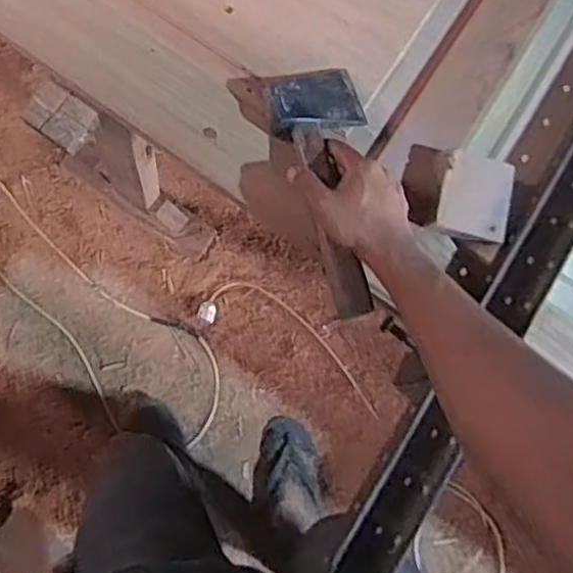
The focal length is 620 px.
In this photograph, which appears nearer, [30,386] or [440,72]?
[440,72]

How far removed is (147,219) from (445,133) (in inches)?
32.83

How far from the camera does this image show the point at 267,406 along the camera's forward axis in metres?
1.41

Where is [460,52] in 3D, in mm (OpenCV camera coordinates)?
(205, -279, 738)

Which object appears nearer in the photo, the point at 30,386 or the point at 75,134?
the point at 75,134

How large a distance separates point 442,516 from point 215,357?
52.2cm

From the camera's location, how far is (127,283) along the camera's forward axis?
4.583 ft

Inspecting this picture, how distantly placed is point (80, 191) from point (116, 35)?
778 millimetres

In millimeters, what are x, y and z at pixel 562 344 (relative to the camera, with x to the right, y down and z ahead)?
(269, 48, 709)

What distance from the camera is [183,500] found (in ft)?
2.59

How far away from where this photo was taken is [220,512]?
1365mm

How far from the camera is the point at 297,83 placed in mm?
669

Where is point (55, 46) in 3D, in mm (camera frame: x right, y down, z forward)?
(-269, -276, 656)

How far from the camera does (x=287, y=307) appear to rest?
1.45m

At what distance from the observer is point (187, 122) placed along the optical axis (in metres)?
0.68

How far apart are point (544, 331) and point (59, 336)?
1.01 meters

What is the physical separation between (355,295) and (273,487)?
0.85m

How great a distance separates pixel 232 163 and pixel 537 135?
0.35m

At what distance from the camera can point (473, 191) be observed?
684mm

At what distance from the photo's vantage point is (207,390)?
1.40 m
